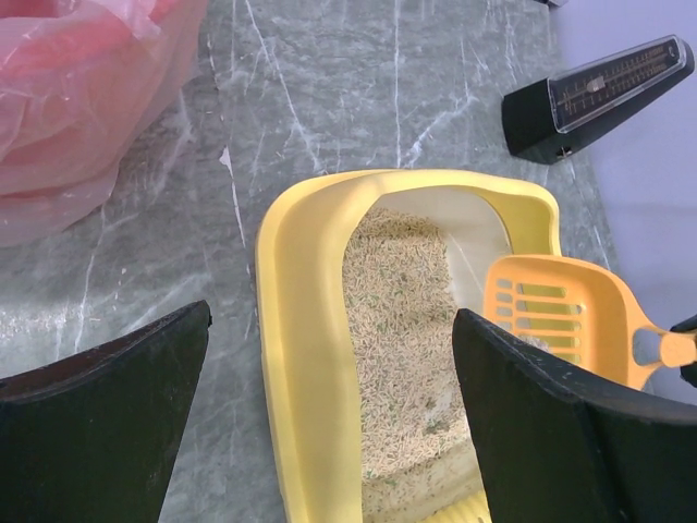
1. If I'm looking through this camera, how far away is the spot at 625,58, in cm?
49.5cm.
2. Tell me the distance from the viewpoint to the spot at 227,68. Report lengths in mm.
416mm.
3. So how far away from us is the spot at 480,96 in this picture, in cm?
59.3cm.
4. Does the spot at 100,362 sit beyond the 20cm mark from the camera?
No.
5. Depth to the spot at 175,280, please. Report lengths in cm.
35.6cm.
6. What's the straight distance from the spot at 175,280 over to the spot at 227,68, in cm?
21.6cm.
